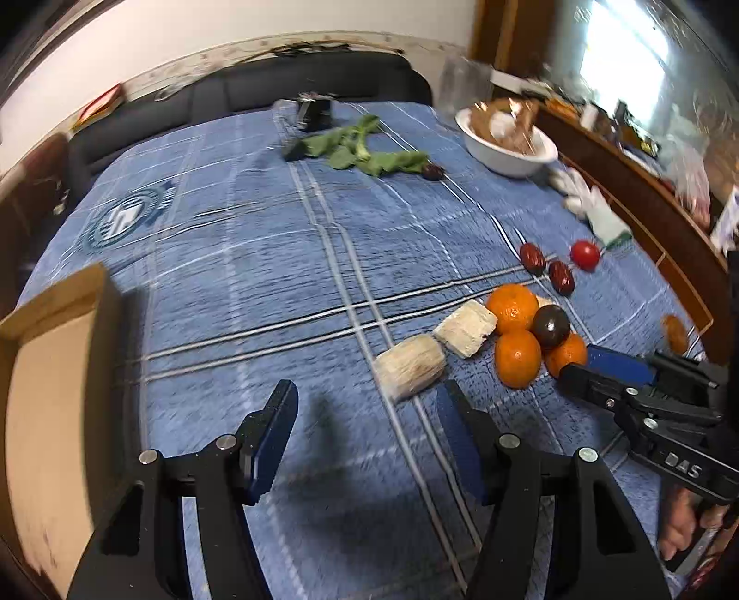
Question: Distance of pixel (569,146) relative to pixel (323,240)?
1. 80 cm
2. 121 cm
Answer: 1.

Question: Work out how far pixel (323,223) is from pixel (575,165).
1. 155 cm
2. 314 cm
3. 634 cm
4. 77 cm
Answer: 4.

Question: Report the depth value at pixel (536,386).
1. 15 cm
2. 21 cm
Answer: 1.

Question: How far does pixel (536,386) sit from pixel (216,433)?
1. 61 cm
2. 18 cm
3. 111 cm
4. 34 cm
Answer: 2.

Question: Which of these two is further from the camera: pixel (323,223), pixel (569,146)?
1. pixel (569,146)
2. pixel (323,223)
Answer: 1.

Question: Along the viewing direction, how far away is pixel (216,433)?
1. 6 cm
2. 12 cm
Answer: 2.

